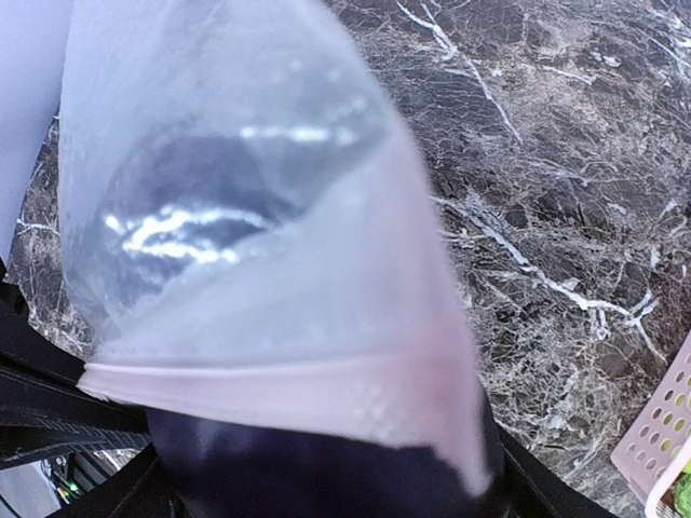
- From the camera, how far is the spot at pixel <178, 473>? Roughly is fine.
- 7 centimetres
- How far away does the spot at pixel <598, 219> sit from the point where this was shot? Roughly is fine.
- 21 centimetres
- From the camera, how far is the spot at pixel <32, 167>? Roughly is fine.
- 41 centimetres
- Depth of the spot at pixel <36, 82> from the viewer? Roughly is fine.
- 38 centimetres
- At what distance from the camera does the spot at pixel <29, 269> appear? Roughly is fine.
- 38 centimetres
